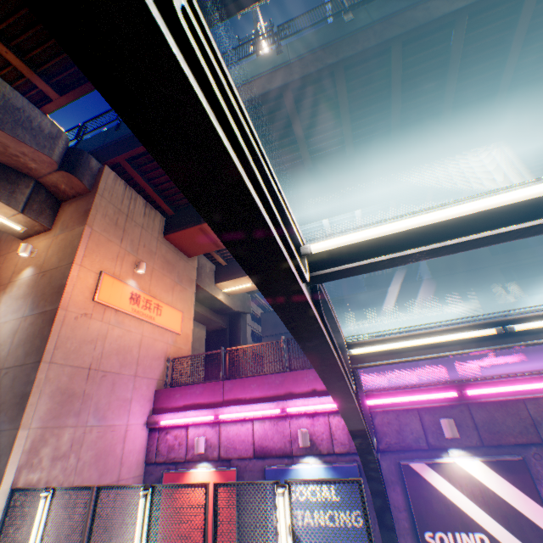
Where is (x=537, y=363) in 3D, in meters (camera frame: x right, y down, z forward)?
(6.78, 2.35, 6.92)

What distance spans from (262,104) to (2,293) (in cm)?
1109

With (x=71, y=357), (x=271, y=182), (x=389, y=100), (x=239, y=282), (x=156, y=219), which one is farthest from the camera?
(x=239, y=282)

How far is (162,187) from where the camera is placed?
40.8 feet

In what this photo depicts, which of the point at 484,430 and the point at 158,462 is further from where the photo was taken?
the point at 158,462

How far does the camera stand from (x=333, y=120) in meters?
10.3

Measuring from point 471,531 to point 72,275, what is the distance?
12.1m

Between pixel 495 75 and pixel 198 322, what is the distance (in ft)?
64.1

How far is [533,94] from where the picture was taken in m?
9.53

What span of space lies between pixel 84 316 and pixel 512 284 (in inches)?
1318

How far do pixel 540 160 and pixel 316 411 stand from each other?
1534 cm

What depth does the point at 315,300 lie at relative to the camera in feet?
8.72

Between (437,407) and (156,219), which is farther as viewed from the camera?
(156,219)

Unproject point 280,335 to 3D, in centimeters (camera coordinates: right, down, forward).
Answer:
(103, 743, 3150)

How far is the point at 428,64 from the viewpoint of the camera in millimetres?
8922

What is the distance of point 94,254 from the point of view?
9258 millimetres

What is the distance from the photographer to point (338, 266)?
8.10 ft

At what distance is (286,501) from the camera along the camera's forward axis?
4.09 m

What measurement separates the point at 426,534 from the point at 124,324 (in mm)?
10332

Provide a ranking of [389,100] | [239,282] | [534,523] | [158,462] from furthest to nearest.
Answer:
1. [239,282]
2. [389,100]
3. [158,462]
4. [534,523]

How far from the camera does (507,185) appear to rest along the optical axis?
13875 mm

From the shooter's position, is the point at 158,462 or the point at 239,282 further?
the point at 239,282

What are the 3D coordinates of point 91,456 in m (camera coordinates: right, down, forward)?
(-5.08, 5.20, 7.64)
